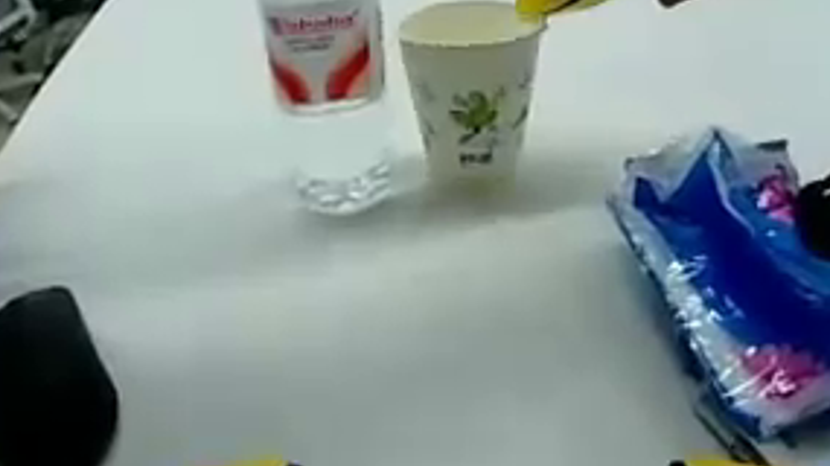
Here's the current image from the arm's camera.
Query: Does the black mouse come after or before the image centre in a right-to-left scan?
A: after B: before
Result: A: after
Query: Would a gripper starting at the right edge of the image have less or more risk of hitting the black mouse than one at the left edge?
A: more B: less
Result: B: less
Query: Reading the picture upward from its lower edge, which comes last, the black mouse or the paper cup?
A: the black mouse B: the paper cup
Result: B: the paper cup
